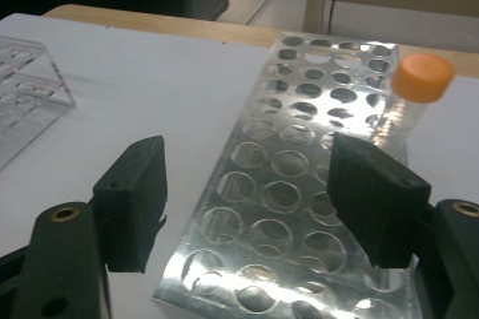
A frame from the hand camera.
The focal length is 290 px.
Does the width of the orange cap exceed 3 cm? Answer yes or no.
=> No
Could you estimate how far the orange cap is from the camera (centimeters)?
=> Approximately 11.6 cm
